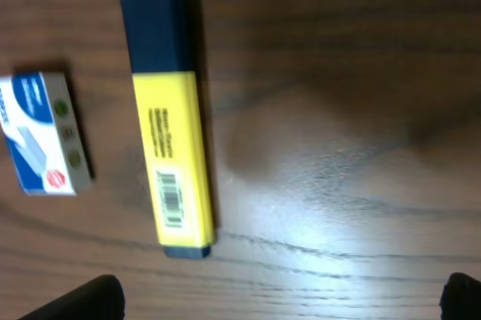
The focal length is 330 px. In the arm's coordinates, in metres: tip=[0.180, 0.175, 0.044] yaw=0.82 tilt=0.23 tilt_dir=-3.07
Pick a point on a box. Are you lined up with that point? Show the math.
Box: at (32, 104)
Spot straight below the gripper: (301, 222)
Error right in the picture ≈ -0.114 m
Error up in the picture ≈ 0.053 m
Picture right, in the arm's axes = (cos(yaw), sin(yaw)) = (cos(0.82), sin(0.82)) = (0.682, 0.731)
Picture up, in the arm's axes = (-sin(yaw), cos(yaw)) = (-0.731, 0.682)
Move = error right × picture right + error up × picture up = -0.114 × (0.682, 0.731) + 0.053 × (-0.731, 0.682) = (-0.116, -0.047) m
New position = tip + move = (0.180, 0.175) + (-0.116, -0.047) = (0.064, 0.128) m
Length of the move = √((-0.116)² + (-0.047)²) = 0.125 m
Lined up (within 0.02 m)? 0.125 ≥ 0.02, so no
